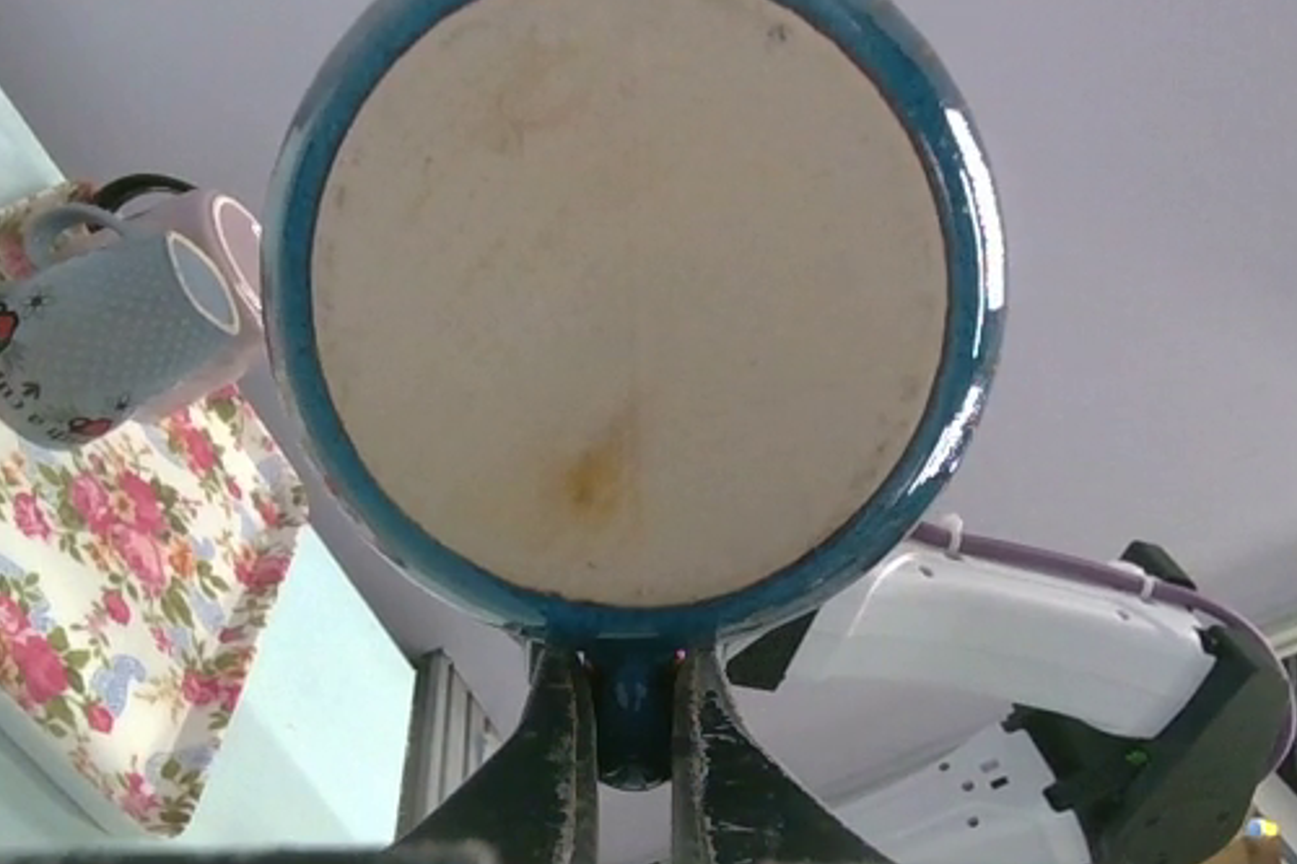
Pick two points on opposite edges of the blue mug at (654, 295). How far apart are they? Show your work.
Physical size: about 7.8 cm
Opposite edges: (372, 9), (897, 541)
Apparent size = sqrt((897 - 372)^2 + (541 - 9)^2) = 747 px
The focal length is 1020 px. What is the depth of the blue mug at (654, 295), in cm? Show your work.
Distance = focal length * physical size / apparent size = 1020 * 7.8 / 747 = 10.7 cm
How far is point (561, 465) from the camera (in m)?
0.107
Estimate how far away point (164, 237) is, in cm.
40.0
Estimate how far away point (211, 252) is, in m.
0.445
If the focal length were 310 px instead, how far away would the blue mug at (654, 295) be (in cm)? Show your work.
Distance = focal length * physical size / apparent size = 310 * 7.8 / 747 = 3.2 cm
